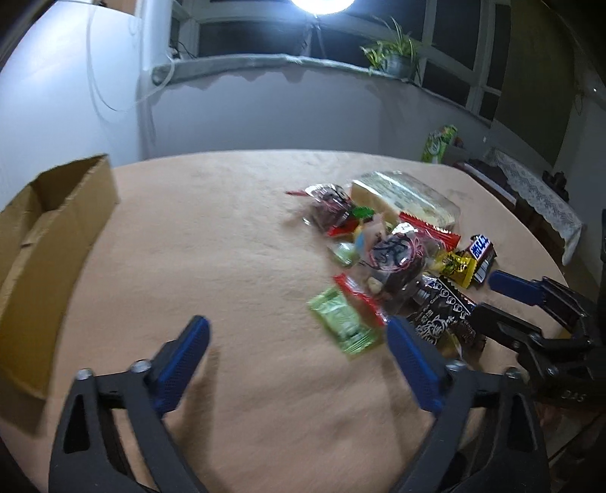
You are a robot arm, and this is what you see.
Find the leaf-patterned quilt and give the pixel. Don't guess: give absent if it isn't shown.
absent
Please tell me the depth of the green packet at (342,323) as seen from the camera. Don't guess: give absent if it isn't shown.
138 mm
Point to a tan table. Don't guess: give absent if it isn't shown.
(227,235)
